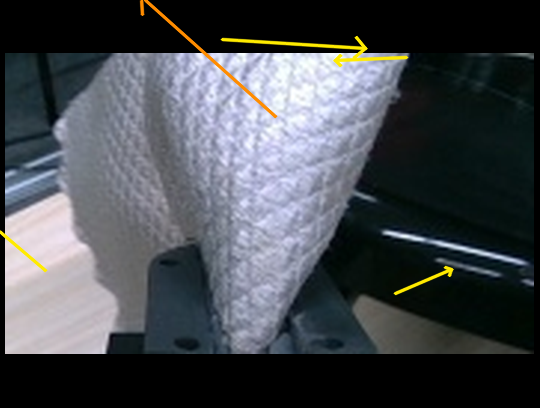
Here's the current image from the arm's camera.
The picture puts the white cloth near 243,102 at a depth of 9.1 cm.
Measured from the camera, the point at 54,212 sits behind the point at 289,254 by 32.0 cm.
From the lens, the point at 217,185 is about 9.1 cm away.
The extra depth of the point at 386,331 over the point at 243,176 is 29.3 cm.
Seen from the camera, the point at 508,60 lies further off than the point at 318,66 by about 26.0 cm.
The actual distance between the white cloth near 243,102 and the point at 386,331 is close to 31.3 cm.
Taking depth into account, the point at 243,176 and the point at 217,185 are 0.4 cm apart.
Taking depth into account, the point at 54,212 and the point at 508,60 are 27.6 cm apart.
